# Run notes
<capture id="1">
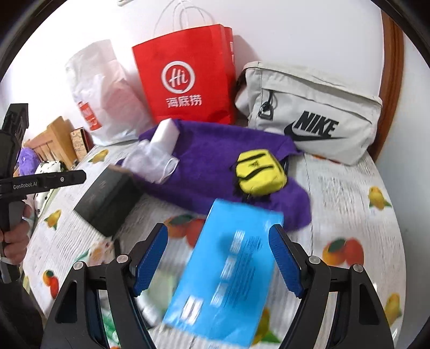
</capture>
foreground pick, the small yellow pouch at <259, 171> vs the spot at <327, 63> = the small yellow pouch at <259, 171>
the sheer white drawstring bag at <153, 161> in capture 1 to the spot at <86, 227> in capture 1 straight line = 8 in
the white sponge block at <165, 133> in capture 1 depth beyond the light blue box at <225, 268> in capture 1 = 8 in
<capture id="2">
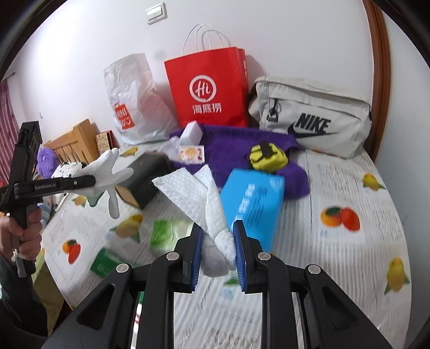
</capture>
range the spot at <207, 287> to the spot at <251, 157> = 11 in
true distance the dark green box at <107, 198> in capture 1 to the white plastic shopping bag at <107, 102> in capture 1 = 11 in
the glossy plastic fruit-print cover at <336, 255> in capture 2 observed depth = 7 in
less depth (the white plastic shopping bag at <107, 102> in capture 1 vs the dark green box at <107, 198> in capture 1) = the dark green box
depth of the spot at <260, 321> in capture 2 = 5 in
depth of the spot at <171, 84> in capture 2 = 17 in
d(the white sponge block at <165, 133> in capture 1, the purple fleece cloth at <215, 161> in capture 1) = 5 in
